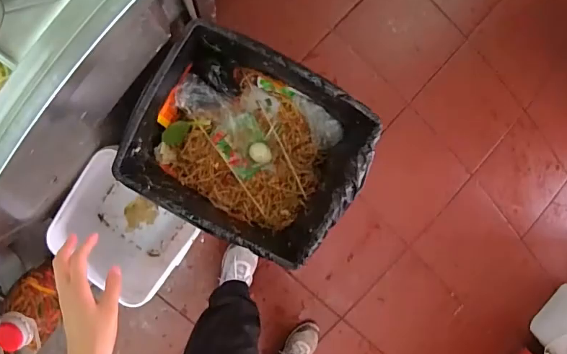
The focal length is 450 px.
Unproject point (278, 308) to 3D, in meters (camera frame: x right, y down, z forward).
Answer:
(-0.015, 0.411, 1.354)

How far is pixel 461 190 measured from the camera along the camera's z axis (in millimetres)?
1344

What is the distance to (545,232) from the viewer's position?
141.3 centimetres

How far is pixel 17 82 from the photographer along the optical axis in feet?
1.338

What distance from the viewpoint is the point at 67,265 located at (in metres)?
0.408

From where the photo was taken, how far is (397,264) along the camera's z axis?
135.2 cm

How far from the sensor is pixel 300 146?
0.954 meters

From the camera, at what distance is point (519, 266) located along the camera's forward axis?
141.4 cm

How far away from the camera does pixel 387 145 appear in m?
1.284

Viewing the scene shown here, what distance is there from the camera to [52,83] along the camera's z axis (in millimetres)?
400
